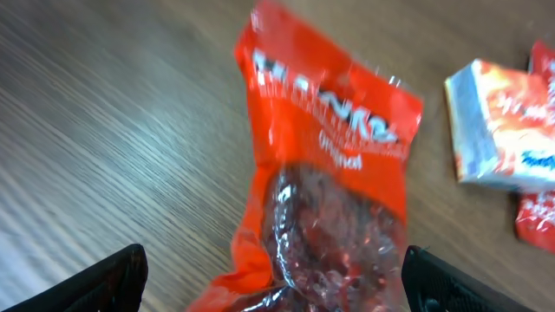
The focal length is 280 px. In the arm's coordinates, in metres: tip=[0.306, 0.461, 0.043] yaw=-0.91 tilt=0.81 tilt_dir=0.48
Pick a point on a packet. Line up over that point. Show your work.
Packet: pixel (534, 224)
Spot straight below the gripper: (256, 260)
Error right in the picture ≈ 0.168 m
Error up in the picture ≈ 0.021 m
Picture right, in the arm's axes = (cos(yaw), sin(yaw)) = (cos(-0.91), sin(-0.91)) = (0.614, -0.790)
Picture up, in the arm's axes = (-sin(yaw), cos(yaw)) = (0.790, 0.614)
Move = error right · picture right + error up · picture up = 0.168 · (0.614, -0.790) + 0.021 · (0.790, 0.614) = (0.120, -0.120) m
Target = tip + move = (0.306, 0.461) + (0.120, -0.120) = (0.426, 0.341) m
Length of the move = √(0.120² + (-0.120)²) = 0.170 m
Already lined up (within 0.02 m)? 0.170 ≥ 0.02, so no
